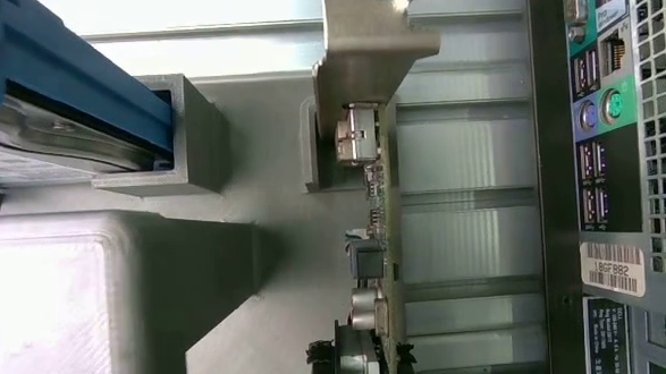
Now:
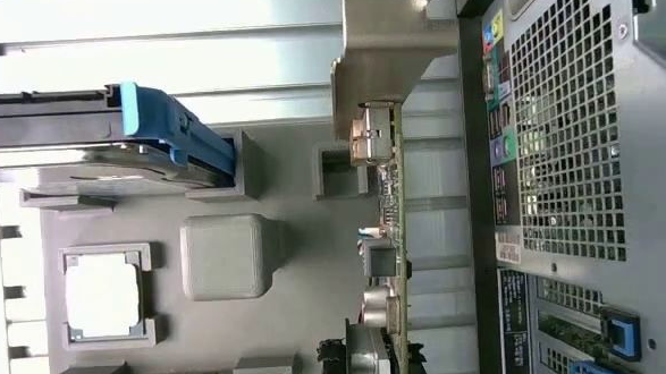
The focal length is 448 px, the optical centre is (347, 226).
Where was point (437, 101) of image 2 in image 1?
[489, 47]
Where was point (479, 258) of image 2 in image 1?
[554, 281]
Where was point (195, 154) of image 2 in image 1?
[45, 87]
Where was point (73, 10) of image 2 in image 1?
out of view
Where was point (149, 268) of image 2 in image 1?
hidden
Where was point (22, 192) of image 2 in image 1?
out of view
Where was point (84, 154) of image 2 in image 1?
out of view
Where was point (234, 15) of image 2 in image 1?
out of view
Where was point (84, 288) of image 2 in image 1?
out of view
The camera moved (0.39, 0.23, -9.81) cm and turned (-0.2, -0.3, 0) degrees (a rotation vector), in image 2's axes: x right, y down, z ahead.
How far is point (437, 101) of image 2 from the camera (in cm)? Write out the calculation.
Same point in image 1: (489, 47)
Lens distortion: small
Without the rotation = (489, 47) rotated by (0.2, 0.3, 0) degrees = (492, 45)
Disparity in y = 45 - 101 = -56 px
Pixels from centre = 45 - 226 = -181 px
Depth = (focal length · move down - pixels from centre · move ahead) / disparity = (448 · 0.23 - (-181) · (-9.81)) / (-56) = (103.04 - 1775.61) / (-56) = -1672.57 / (-56) = 29.9 cm
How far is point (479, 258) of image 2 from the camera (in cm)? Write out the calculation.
Same point in image 1: (554, 281)
Lens distortion: small
Without the rotation = (554, 281) rotated by (0.2, 0.3, 0) degrees = (557, 280)
Disparity in x = 557 - 479 = 78 px
Pixels from centre = 557 - 347 = 210 px
Depth = (focal length · move right - pixels from centre · move ahead) / disparity = (448 · 0.39 - 210 · (-9.81)) / 78 = (174.72 - (-2060.1)) / 78 = 2234.82 / 78 = 28.7 cm
